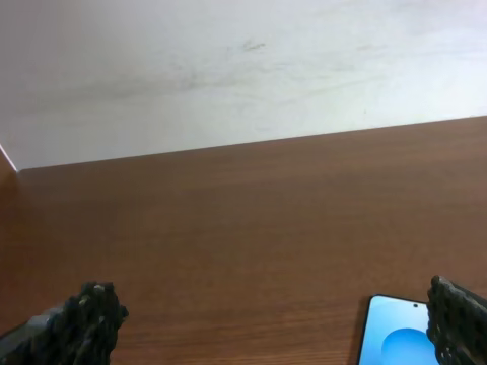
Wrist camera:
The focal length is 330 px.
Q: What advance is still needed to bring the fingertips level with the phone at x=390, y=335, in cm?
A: ~10.9 cm
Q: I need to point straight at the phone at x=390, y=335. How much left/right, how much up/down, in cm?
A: 9.0 cm to the right, then 14.9 cm down
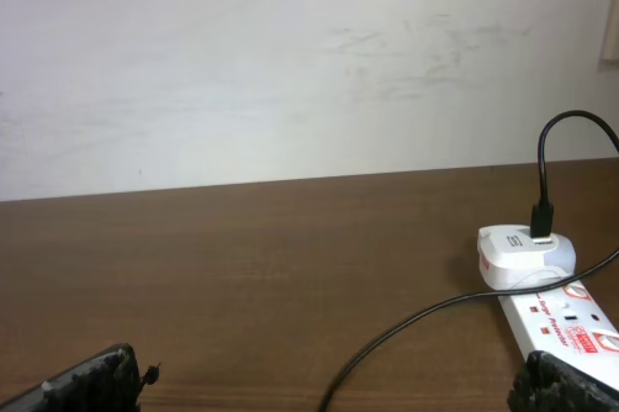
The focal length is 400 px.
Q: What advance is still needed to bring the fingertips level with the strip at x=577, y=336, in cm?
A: ~14.6 cm
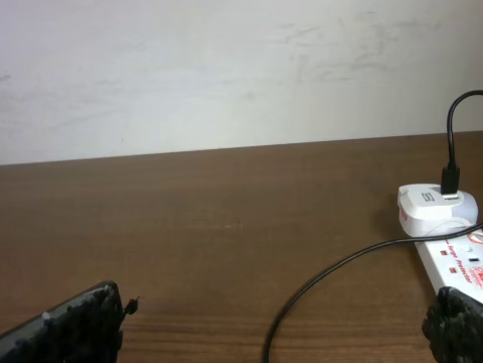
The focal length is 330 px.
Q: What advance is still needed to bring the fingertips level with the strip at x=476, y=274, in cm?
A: ~14.6 cm
